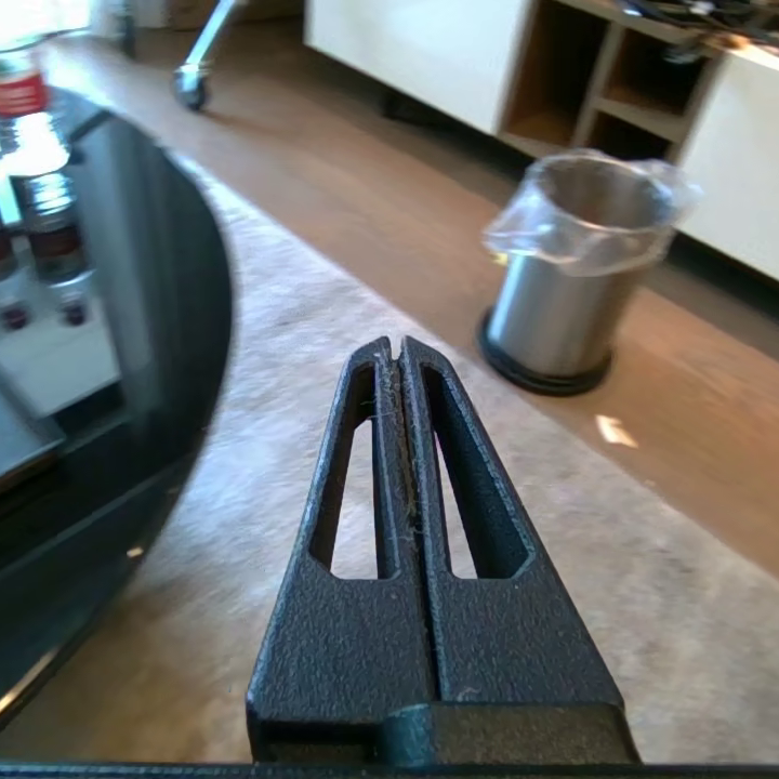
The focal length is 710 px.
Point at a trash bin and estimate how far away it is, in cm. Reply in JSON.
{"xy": [581, 230], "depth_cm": 91.4}
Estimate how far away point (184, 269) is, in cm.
57.9
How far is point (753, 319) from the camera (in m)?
1.294
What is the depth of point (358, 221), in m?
1.454
